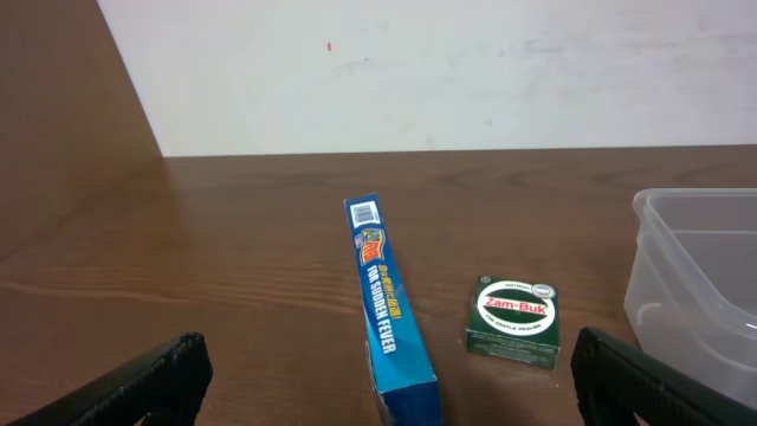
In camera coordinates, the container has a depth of 19.5 centimetres.
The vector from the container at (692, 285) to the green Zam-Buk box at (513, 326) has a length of 10.9 centimetres.
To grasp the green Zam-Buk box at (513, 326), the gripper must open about 6.0 centimetres.
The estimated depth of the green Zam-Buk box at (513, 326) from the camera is 27.1 centimetres.
